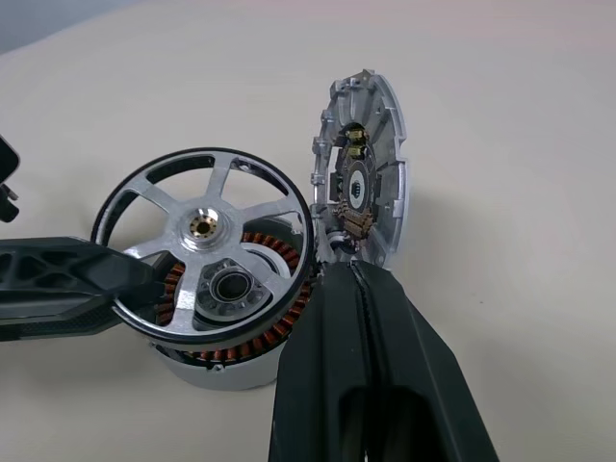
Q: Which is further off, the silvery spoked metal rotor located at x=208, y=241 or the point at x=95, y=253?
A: The silvery spoked metal rotor located at x=208, y=241.
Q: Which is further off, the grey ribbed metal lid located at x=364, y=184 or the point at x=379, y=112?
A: The grey ribbed metal lid located at x=364, y=184.
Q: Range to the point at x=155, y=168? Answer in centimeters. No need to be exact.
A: 16cm.
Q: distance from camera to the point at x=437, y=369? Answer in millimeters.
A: 62mm.
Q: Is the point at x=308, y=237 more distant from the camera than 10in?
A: No.
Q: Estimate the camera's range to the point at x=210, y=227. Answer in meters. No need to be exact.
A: 0.16m.
